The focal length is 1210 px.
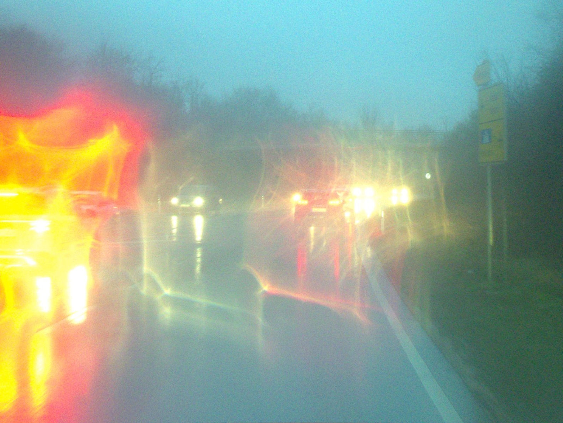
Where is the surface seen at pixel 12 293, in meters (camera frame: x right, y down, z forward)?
(-3.91, 1.19, 17.60)

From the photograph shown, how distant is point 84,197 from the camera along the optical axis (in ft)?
58.8

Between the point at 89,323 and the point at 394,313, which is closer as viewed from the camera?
the point at 394,313

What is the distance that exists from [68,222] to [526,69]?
7335 millimetres

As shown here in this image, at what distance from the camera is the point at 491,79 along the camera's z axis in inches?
775

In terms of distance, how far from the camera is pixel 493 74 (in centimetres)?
1944

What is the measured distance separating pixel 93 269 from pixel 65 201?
1.09 meters

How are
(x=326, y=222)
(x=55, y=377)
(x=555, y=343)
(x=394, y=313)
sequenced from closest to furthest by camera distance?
1. (x=555, y=343)
2. (x=394, y=313)
3. (x=55, y=377)
4. (x=326, y=222)

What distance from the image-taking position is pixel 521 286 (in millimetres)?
21130

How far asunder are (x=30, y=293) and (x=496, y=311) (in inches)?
273

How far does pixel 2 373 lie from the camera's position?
57.8 ft

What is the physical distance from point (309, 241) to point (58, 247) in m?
24.4

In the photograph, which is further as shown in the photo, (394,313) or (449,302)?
(449,302)

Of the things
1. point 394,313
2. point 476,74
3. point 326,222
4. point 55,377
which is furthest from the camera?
point 326,222

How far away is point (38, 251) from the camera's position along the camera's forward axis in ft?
58.0

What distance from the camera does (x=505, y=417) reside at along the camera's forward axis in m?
8.39

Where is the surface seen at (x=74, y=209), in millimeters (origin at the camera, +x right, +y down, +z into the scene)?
(-3057, -24, 17877)

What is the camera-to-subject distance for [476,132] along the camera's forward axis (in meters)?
19.2

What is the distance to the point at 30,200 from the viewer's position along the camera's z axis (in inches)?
698

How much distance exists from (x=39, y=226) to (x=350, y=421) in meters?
10.5

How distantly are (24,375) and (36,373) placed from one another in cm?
26

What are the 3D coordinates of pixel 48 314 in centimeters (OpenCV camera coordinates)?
(-341, 149, 1766)
